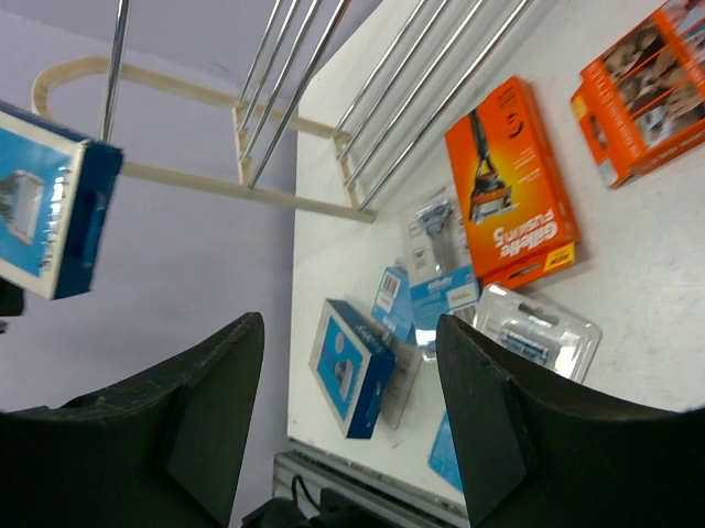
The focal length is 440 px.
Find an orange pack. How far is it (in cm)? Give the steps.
Position in the image: (518, 213)
Edges: (459, 200), (557, 168)
Size in pixels = √((557 - 459)² + (200 - 168)²) = 103 px
True size ≈ 10.0 cm
Distance from the camera = focal length · true size / size in pixels = 440 · 10.0 / 103 = 42.7 cm
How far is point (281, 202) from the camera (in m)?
0.557
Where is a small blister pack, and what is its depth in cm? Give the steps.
Position in the image: (549, 336)
Edges: (479, 303), (591, 356)
Size in pixels = √((591 - 479)² + (356 - 303)²) = 124 px
True size ≈ 10.2 cm
Distance from the camera = focal length · true size / size in pixels = 440 · 10.2 / 124 = 36.2 cm
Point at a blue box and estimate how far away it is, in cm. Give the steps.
Position in the image: (60, 173)
Edges: (21, 286), (62, 127)
Size in pixels = √((62 - 21)² + (286 - 127)²) = 164 px
True size ≈ 11.3 cm
Distance from the camera = focal length · true size / size in pixels = 440 · 11.3 / 164 = 30.3 cm
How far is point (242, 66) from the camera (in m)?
0.854
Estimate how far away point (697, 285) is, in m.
0.288
